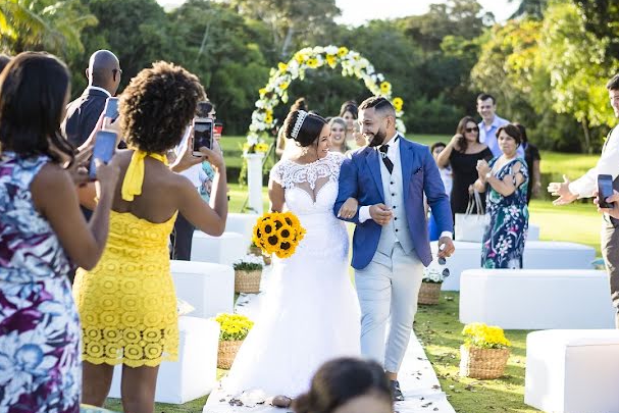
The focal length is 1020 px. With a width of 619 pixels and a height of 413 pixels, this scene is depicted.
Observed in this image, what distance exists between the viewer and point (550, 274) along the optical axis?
1061 cm

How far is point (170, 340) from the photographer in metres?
4.74

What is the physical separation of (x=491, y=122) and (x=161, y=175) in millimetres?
9984

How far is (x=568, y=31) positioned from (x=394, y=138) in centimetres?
3200

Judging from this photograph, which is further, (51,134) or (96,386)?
(96,386)

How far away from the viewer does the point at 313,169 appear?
24.5 feet

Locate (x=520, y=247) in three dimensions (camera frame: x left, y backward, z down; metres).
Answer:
(-2.28, -11.04, 0.44)

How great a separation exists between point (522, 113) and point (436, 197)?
56.2 meters

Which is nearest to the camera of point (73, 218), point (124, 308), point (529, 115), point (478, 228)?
point (73, 218)

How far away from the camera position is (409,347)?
945cm

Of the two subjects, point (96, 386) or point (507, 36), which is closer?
point (96, 386)

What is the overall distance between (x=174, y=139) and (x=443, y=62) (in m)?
70.8

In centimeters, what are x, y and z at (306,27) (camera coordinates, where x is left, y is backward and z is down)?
(21, -7169, -1259)

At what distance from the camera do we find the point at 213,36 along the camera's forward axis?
60.3 meters

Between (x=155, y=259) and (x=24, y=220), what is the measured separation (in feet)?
4.53

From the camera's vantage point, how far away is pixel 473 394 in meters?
7.81

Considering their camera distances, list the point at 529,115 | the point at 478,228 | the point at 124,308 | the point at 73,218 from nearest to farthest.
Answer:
the point at 73,218 → the point at 124,308 → the point at 478,228 → the point at 529,115

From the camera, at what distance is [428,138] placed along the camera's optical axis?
2528 inches

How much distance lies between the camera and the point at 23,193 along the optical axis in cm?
336

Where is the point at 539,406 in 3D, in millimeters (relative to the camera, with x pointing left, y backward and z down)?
(-1666, -7389, 1444)

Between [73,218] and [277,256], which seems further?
[277,256]

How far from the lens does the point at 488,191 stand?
11179 millimetres

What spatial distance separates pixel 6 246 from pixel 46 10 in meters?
43.6
